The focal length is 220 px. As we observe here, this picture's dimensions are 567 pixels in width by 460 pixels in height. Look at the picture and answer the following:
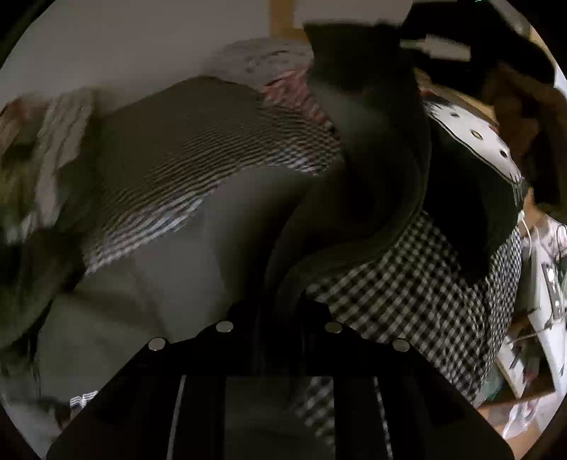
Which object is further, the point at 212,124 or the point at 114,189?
the point at 212,124

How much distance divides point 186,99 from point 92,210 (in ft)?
1.375

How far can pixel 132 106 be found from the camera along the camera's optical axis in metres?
0.523

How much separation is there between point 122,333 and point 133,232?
124 millimetres

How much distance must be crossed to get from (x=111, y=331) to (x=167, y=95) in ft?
2.302

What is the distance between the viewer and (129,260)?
0.663ft

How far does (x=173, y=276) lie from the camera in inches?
7.76

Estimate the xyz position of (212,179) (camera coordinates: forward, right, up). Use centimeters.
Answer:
(28.3, -9.7, 6.9)

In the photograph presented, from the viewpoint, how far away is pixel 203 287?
7.55 inches

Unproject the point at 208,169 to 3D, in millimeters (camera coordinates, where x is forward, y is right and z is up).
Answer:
(297, -108, 89)

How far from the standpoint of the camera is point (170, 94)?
55.2cm

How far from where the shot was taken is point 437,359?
14.0 cm

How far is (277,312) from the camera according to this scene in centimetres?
9.8

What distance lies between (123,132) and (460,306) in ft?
2.328

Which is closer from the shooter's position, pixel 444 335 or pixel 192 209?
pixel 444 335

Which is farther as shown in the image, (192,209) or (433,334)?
(192,209)

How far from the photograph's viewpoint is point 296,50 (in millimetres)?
421

